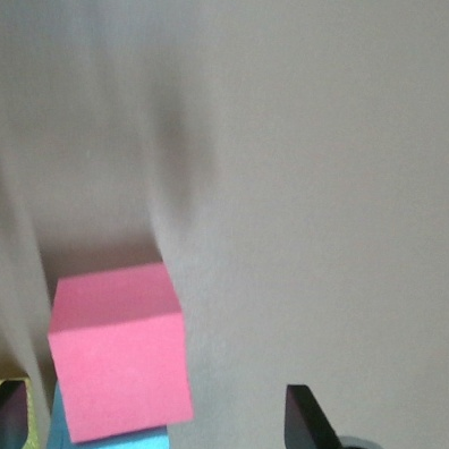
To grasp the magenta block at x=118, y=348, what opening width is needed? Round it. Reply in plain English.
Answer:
Roughly 5 cm.
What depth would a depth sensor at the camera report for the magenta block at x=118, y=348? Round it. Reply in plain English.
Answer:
Approximately 18 cm.
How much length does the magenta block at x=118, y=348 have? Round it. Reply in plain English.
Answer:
Looks like 8 cm.
